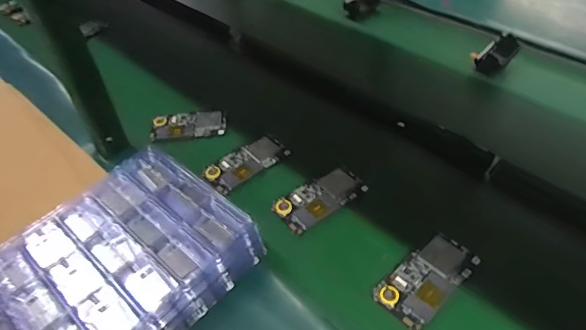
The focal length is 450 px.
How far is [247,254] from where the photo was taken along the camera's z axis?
0.50 meters

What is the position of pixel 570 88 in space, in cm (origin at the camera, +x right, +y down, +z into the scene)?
(46.0, -12.7, 74.0)

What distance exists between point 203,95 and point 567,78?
690 millimetres

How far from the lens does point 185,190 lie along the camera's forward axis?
21.98 inches

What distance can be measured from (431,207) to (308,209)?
0.576 ft

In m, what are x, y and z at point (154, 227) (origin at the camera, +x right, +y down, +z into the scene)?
(-0.156, 0.070, 0.504)

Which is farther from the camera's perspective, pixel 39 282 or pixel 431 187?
pixel 431 187

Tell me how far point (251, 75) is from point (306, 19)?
215 mm

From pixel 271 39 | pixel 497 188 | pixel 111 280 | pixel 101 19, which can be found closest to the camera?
pixel 111 280

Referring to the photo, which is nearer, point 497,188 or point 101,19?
point 497,188

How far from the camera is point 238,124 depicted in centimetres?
112.3

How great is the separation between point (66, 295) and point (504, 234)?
0.54 metres

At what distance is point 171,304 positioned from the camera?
438mm

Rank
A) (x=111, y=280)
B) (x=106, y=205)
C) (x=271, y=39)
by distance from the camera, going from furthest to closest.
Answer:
1. (x=271, y=39)
2. (x=106, y=205)
3. (x=111, y=280)

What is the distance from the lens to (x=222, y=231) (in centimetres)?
49.5

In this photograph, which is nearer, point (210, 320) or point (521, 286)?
point (210, 320)

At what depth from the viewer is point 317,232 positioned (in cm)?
55.7

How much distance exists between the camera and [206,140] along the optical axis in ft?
2.35

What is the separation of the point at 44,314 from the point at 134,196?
0.16 meters

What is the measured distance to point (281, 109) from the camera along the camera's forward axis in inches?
47.00

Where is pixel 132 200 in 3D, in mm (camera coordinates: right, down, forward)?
(-193, 43, 537)

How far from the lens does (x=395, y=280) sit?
0.50m

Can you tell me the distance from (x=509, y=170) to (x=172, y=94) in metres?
0.62
